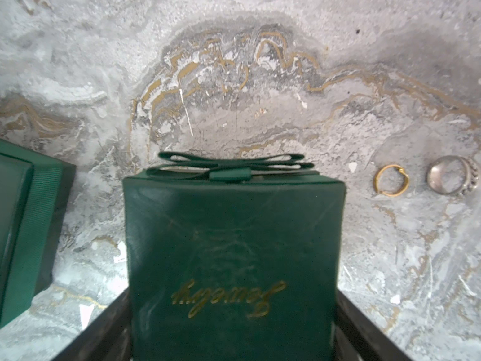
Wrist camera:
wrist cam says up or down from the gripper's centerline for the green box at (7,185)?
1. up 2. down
1.
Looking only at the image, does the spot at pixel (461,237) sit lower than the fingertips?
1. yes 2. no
2.
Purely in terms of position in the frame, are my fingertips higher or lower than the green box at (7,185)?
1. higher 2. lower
2.
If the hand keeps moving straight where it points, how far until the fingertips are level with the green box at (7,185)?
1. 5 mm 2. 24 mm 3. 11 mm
2.
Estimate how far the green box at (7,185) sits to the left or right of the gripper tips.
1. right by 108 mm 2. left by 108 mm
2.
